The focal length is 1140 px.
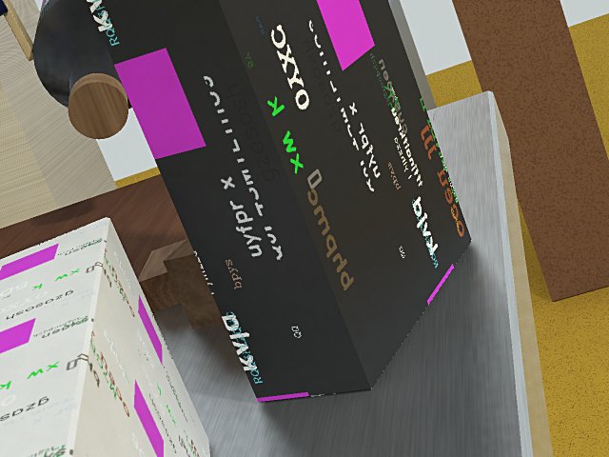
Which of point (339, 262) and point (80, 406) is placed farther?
point (339, 262)

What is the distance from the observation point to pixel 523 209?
222.8 centimetres

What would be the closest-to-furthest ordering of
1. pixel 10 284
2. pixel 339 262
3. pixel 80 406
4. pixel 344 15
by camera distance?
pixel 80 406, pixel 10 284, pixel 339 262, pixel 344 15

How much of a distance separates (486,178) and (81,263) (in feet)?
0.726

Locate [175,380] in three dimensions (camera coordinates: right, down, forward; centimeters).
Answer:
(-3.3, 3.9, 29.5)

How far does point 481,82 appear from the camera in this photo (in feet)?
7.065

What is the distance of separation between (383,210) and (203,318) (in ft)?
0.323

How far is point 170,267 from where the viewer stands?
15.61 inches

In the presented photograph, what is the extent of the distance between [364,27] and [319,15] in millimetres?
27

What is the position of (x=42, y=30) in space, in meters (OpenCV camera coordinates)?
(-0.152, -0.115, 0.662)

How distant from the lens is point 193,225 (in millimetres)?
307

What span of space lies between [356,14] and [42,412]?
0.192 m

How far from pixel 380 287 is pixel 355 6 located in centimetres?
8.4

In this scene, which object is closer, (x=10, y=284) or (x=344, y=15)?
(x=10, y=284)

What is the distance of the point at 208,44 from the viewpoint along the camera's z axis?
0.923ft

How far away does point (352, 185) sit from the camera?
317 millimetres

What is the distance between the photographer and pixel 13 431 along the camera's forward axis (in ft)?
0.578

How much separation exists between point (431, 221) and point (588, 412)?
158.5cm

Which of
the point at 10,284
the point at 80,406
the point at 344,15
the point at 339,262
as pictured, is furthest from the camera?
the point at 344,15

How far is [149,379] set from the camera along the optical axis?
0.255m

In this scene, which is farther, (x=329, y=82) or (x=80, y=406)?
(x=329, y=82)

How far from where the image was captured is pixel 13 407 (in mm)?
186

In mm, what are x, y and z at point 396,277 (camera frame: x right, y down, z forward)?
(27, 14, 330)
